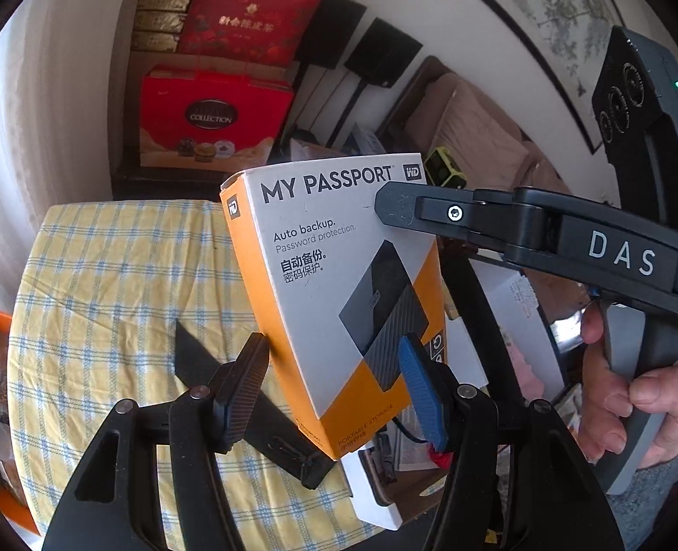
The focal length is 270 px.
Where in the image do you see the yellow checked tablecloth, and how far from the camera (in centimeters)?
(114, 293), 19.8 centimeters

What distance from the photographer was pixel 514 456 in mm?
55

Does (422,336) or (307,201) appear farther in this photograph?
(422,336)

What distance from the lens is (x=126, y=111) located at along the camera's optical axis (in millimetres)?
405

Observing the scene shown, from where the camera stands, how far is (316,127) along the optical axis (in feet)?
3.20

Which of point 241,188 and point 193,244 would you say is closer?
point 241,188

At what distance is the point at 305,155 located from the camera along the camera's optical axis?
0.68 m

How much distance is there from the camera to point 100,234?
21.5 centimetres

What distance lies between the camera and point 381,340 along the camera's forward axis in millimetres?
121

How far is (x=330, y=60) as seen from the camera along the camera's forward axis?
1.872ft

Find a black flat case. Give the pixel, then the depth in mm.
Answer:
(277, 429), 208 mm

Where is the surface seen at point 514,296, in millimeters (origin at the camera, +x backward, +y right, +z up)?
(-605, 456, -57)

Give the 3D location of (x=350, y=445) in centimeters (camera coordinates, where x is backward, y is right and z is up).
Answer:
(-11.8, 0.6, -8.5)

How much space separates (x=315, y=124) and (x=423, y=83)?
1.555ft

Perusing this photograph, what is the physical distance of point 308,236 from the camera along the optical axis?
0.321ft

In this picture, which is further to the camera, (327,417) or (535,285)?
(535,285)

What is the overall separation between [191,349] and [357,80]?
101.6 centimetres

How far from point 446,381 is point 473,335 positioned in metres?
0.40

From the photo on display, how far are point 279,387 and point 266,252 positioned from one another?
0.18 m
